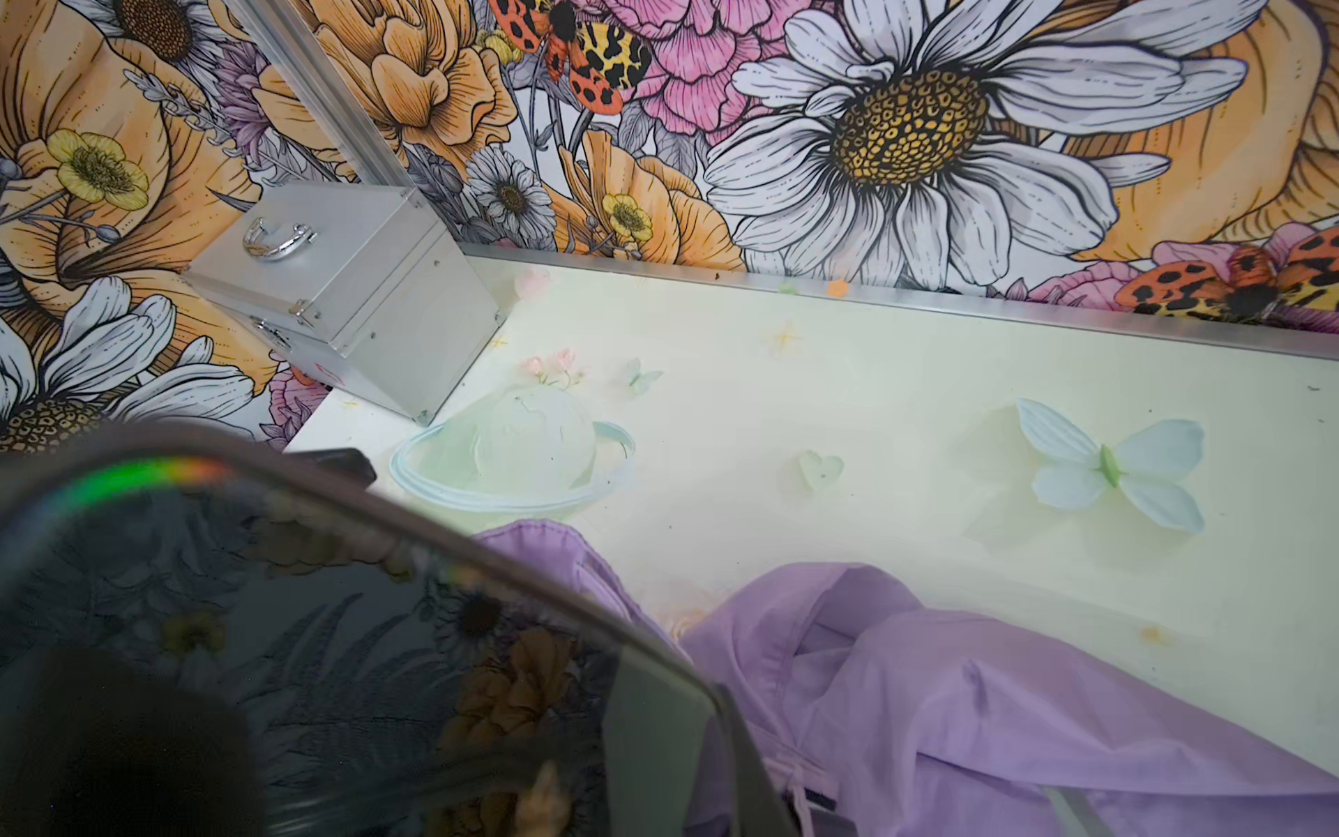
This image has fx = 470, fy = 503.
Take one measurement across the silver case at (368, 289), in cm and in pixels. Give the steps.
Actual size ≈ 27.6 cm
Edges: (257, 204), (468, 366)
Apparent size = √((468 - 257)² + (366 - 204)²) = 266 px
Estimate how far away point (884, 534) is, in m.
0.343
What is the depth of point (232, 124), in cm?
50.0
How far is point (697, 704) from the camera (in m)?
0.076
